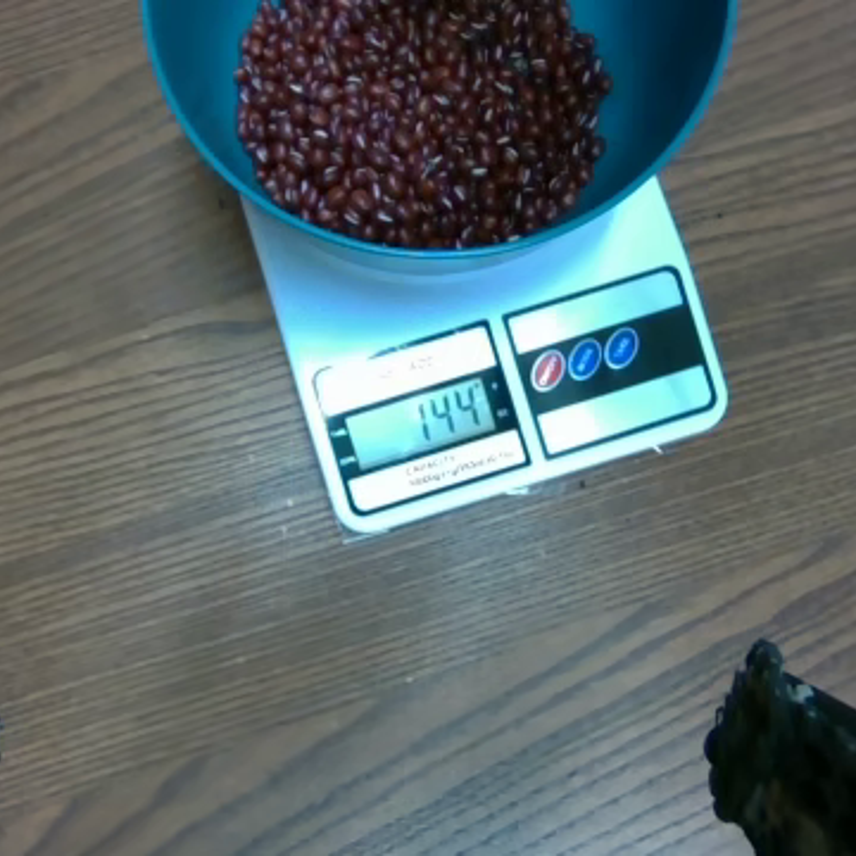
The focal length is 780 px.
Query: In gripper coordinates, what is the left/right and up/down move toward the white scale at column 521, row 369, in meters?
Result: It's 0.057 meters to the right and 0.033 meters down.
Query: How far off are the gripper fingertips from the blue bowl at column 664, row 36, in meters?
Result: Close to 0.228 meters.
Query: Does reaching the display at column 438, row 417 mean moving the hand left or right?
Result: That's right.
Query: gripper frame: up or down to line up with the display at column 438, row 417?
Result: For pointing at the display at column 438, row 417, the required vertical shift in the end effector's frame is down.
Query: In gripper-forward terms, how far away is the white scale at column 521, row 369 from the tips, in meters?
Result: Approximately 0.194 meters.
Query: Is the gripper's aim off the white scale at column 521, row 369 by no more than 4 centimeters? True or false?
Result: False
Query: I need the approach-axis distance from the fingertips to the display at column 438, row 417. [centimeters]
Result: Close to 18.6 centimeters.
